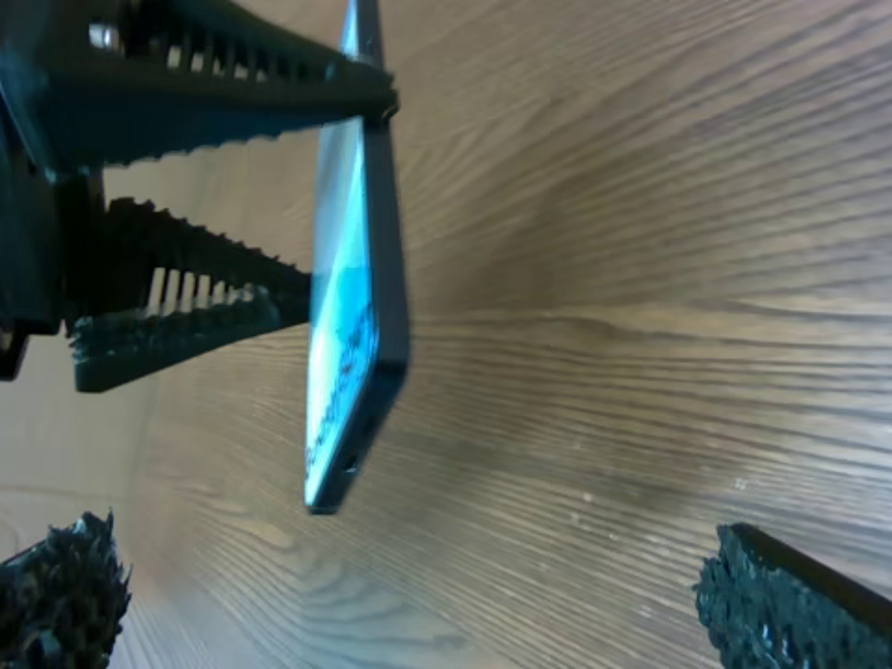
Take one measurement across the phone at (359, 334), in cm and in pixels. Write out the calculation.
True size ≈ 8.3 cm
Edges: (354, 478), (368, 123)
Size in the image = √((368 − 354)² + (478 − 123)²) = 355 px
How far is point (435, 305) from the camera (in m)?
0.370
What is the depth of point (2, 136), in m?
0.106
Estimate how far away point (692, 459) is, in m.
0.225
